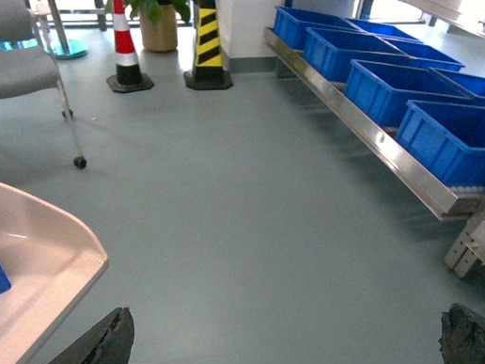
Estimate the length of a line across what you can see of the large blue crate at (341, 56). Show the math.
Real size ≈ 51.2 cm
Edges: (305, 52), (404, 64)
Size in pixels = √((404 - 305)² + (64 - 52)²) = 100 px
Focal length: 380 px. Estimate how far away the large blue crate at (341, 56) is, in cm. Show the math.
Depth = focal length · real size / size in pixels = 380 · 51.2 / 100 = 194.6 cm
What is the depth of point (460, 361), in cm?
8.8
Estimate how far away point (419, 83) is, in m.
1.817
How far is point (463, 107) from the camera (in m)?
1.492
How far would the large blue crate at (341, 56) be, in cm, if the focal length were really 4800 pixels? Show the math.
Depth = focal length · real size / size in pixels = 4800 · 51.2 / 100 = 2457.6 cm
